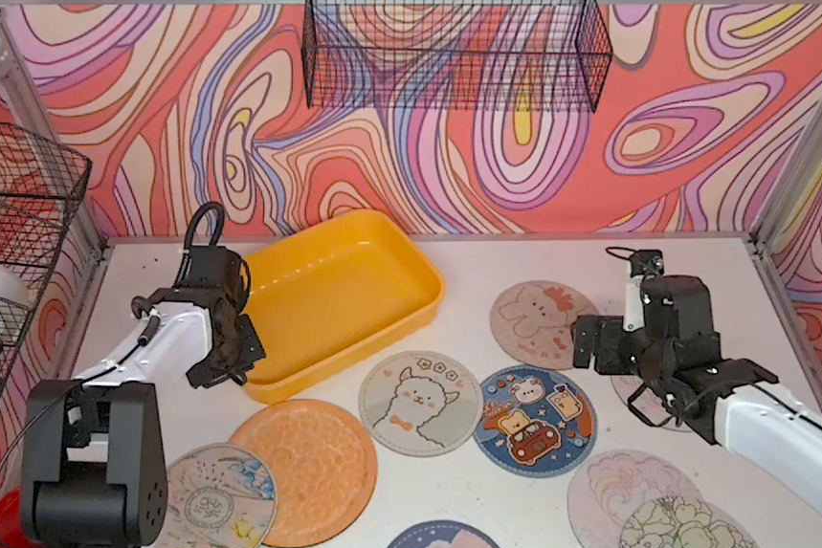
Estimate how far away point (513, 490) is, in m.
0.94
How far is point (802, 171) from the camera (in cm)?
113.6
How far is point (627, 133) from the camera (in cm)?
111.6
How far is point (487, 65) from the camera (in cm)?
103.2
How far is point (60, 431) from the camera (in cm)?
52.2
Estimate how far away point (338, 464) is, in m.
0.95
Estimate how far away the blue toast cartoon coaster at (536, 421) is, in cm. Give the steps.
Physical size ≈ 17.9 cm
Edges: (474, 421), (598, 421)
Apparent size = 598 - 474 = 124 px
Focal length ≈ 700 px
Depth = focal length * physical size / apparent size = 700 * 17.9 / 124 = 101.0 cm
